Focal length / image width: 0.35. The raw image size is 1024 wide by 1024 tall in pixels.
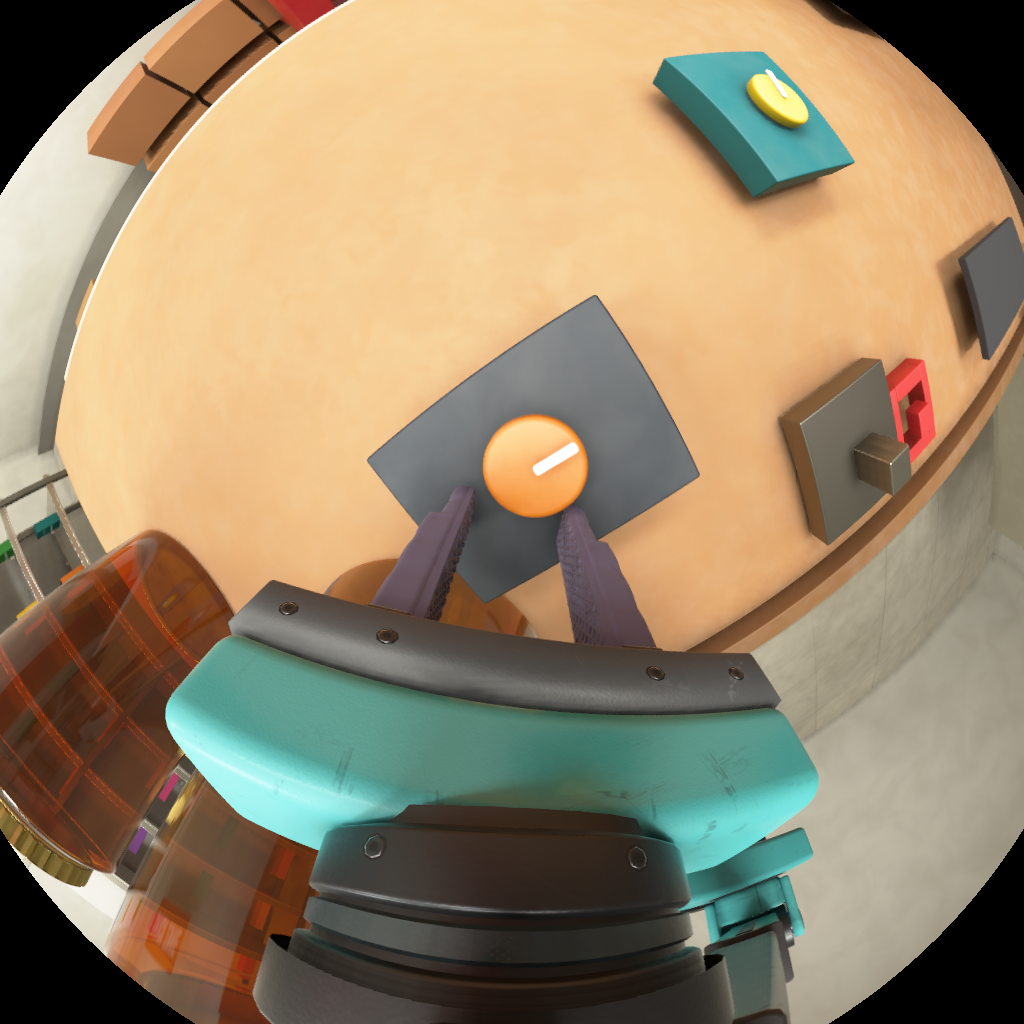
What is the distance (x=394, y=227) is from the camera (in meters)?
0.219

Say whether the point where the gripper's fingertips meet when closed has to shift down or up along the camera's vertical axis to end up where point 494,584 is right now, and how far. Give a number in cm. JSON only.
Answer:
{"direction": "down", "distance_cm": 4.4}

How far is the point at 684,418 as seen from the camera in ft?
0.878

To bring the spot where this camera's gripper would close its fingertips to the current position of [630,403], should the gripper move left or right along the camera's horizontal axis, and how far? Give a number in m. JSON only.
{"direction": "right", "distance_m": 0.061}

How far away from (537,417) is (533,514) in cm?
5.2

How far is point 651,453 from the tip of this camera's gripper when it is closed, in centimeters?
8.5

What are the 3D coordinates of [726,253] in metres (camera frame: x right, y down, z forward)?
(0.179, -0.215, 0.211)

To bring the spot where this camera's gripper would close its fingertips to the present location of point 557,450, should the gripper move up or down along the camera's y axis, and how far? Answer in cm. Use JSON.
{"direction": "up", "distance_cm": 3.3}

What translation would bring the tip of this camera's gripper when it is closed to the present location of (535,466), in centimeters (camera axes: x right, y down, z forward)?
(0.9, -2.5, -2.5)

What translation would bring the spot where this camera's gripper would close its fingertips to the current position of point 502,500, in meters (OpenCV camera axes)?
(-0.008, -0.008, -0.014)

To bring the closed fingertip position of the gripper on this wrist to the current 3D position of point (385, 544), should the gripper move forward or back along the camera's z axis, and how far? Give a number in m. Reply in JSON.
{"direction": "forward", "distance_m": 0.115}

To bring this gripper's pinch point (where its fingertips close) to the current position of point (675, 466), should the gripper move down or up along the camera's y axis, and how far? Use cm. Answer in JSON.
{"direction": "up", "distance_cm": 2.8}

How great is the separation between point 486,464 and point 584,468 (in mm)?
51

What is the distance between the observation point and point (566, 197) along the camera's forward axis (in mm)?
206

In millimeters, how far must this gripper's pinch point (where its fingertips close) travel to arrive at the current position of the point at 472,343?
143

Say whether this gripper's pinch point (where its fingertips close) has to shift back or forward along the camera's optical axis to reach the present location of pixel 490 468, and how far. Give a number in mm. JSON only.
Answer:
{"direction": "back", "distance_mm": 20}

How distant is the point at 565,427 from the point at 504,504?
5.2cm

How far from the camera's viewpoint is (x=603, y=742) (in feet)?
0.170

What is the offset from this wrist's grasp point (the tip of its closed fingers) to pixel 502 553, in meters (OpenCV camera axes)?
(-0.009, 0.023, 0.011)

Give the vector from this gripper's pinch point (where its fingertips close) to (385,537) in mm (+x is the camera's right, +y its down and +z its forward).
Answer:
(-120, 22, 113)
